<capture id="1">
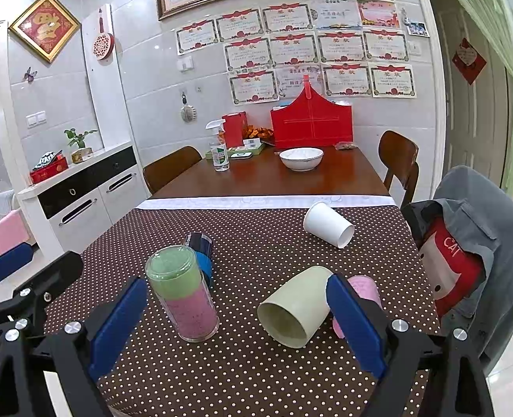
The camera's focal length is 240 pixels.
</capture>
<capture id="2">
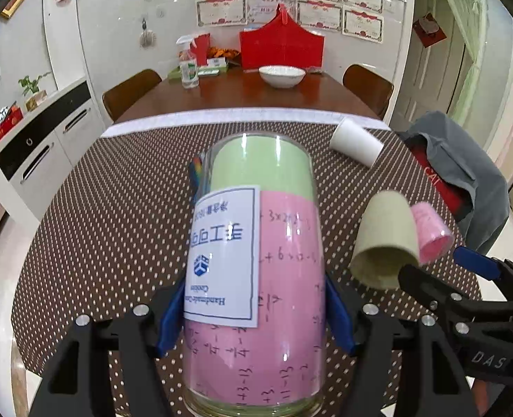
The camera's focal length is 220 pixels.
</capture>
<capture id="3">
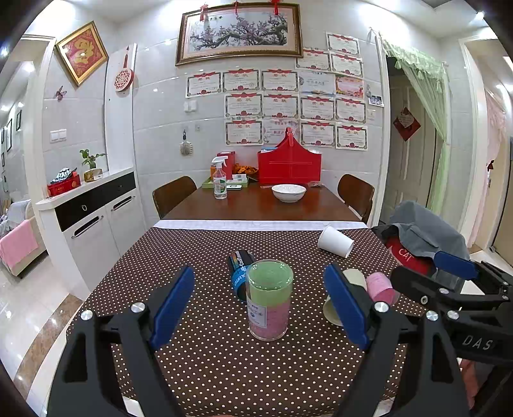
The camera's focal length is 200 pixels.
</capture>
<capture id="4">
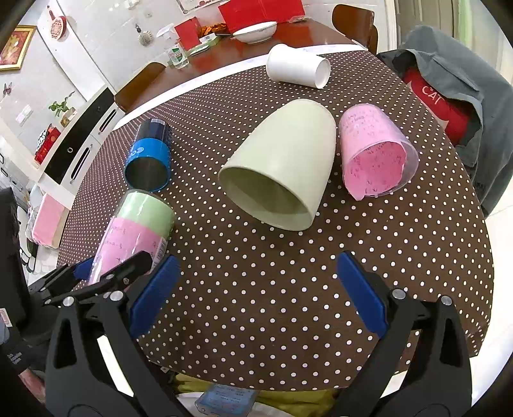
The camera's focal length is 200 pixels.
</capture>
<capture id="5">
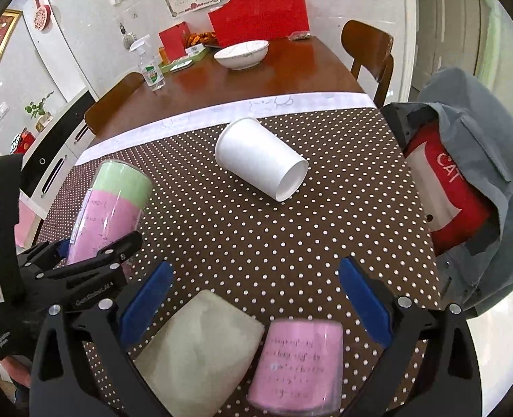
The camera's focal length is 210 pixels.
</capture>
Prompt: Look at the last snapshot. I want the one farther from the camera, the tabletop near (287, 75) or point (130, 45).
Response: point (130, 45)

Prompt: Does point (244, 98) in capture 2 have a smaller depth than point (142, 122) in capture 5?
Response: no

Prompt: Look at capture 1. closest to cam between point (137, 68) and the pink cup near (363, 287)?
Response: the pink cup near (363, 287)

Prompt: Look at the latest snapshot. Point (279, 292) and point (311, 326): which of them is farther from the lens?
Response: point (279, 292)

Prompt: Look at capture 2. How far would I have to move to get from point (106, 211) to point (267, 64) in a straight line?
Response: 98.7 cm

